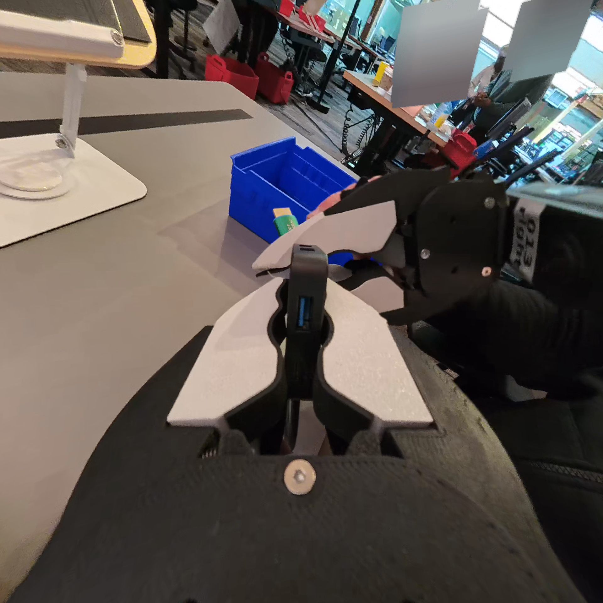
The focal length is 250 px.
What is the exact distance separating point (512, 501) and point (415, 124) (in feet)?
6.256

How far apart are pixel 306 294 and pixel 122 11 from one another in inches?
16.93

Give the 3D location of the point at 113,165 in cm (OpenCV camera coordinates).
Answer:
(-29.8, -21.6, 40.1)

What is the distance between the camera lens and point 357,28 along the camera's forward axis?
189.44 inches

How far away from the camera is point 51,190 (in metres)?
0.325

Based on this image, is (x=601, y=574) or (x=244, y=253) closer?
(x=601, y=574)

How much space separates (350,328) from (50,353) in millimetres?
292

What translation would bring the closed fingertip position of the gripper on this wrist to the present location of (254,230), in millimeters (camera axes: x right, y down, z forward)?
(-83, -114, 302)

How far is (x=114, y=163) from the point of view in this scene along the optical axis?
0.404 m

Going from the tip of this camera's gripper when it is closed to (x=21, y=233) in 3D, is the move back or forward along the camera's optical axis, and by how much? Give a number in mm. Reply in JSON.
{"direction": "forward", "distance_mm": 140}

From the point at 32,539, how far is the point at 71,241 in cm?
28.5

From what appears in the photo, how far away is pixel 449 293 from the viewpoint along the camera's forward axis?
0.532ft

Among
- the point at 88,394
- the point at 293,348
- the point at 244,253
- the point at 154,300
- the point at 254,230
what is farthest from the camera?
the point at 254,230

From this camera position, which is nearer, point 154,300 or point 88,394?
point 88,394

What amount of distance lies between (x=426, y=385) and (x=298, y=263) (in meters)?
0.053

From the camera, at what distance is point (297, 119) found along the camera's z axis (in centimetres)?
308.9

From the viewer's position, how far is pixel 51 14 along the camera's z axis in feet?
0.765

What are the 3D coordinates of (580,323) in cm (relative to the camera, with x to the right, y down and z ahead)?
(34.2, 2.7, 31.0)

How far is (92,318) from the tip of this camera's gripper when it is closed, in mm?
254

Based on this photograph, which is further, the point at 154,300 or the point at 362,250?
the point at 154,300

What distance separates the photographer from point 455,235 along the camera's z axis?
0.488 ft

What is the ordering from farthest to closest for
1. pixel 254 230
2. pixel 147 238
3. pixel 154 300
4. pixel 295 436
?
pixel 254 230 → pixel 147 238 → pixel 154 300 → pixel 295 436

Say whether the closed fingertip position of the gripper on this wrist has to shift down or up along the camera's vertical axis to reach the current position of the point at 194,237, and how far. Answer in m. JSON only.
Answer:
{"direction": "up", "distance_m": 0.088}

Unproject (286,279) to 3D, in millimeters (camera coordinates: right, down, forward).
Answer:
(-7, -10, 120)

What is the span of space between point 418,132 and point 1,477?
202.9cm

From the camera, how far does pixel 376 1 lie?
4804mm

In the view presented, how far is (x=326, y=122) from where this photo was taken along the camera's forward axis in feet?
11.407
